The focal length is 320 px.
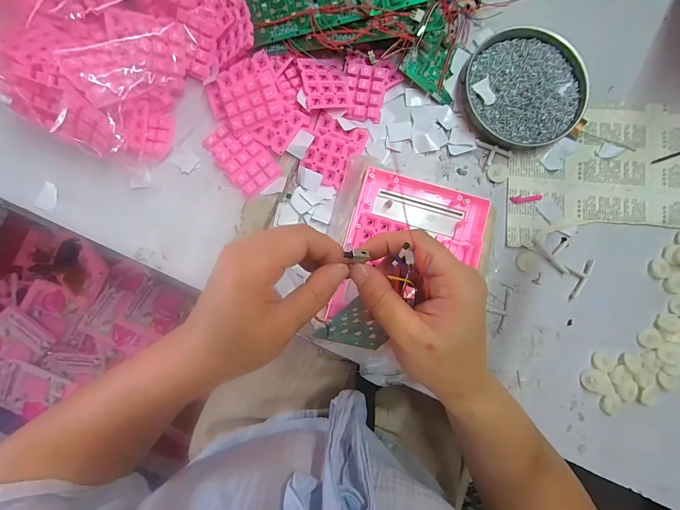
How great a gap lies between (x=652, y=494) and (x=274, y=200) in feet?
1.693

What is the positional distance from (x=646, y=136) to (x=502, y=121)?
0.568 ft

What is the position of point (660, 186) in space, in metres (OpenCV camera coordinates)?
(0.374, -0.080, 0.378)

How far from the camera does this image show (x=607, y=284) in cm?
36.1

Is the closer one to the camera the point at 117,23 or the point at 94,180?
the point at 117,23

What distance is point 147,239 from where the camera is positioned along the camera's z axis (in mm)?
356

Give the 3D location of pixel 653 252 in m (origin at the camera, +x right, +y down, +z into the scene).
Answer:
(0.361, -0.003, 0.374)

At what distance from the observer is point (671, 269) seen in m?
0.368

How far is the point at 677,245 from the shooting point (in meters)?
0.373

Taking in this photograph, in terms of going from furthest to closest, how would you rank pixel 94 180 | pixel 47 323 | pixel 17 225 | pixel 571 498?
pixel 17 225 → pixel 47 323 → pixel 94 180 → pixel 571 498

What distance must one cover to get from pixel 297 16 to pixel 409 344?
0.350 metres

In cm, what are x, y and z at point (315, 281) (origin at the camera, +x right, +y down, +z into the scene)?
(-1.6, 1.7, 20.6)

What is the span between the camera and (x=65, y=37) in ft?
1.032

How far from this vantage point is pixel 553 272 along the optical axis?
0.370m

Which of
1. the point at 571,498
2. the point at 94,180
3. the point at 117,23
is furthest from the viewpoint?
the point at 94,180

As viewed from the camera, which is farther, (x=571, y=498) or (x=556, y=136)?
(x=556, y=136)

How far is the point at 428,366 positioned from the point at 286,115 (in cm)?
28.4

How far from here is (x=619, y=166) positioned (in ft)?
1.250

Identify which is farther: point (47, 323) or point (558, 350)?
point (47, 323)

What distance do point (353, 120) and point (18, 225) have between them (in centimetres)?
106.2

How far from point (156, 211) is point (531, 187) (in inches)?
16.80

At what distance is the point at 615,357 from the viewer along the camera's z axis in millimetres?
360

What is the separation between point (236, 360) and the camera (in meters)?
0.202
